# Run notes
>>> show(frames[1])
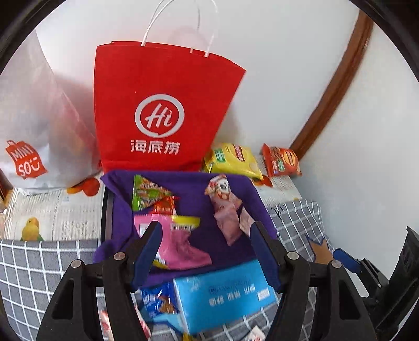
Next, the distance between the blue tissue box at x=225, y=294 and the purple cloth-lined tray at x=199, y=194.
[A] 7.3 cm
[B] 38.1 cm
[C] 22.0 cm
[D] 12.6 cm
[C] 22.0 cm

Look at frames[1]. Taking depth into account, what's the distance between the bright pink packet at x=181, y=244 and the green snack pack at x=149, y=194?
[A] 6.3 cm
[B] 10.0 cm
[B] 10.0 cm

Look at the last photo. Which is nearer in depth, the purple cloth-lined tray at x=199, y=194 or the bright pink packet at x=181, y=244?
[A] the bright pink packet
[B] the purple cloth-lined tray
[A] the bright pink packet

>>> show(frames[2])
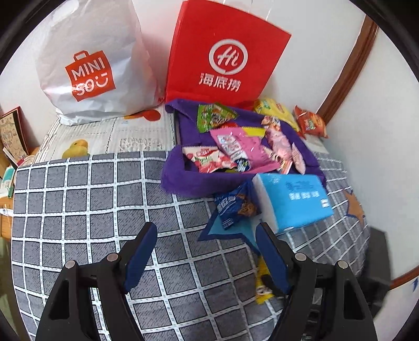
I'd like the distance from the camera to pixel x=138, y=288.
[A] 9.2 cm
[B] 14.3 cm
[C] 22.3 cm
[B] 14.3 cm

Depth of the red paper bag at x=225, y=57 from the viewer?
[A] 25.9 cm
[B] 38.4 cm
[A] 25.9 cm

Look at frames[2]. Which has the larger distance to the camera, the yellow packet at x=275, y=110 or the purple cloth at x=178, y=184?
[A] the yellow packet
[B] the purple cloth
[A] the yellow packet

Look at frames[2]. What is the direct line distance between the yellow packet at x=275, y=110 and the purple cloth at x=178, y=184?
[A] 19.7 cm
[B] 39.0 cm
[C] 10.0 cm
[B] 39.0 cm

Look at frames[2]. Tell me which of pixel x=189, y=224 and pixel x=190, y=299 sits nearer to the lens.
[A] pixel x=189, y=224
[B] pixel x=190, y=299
[B] pixel x=190, y=299

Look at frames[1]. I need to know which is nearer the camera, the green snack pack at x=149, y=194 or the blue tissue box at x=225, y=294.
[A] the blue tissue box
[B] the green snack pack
[A] the blue tissue box

